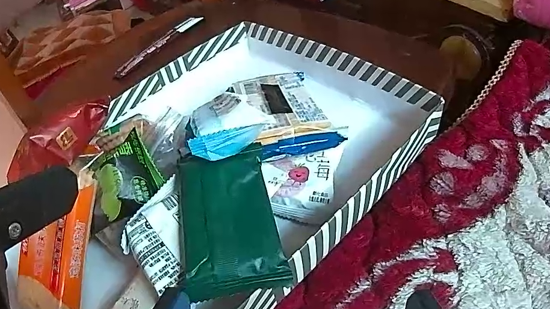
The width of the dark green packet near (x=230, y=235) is 4.8 centimetres.
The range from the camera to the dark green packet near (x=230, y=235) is 18.4 centimetres.
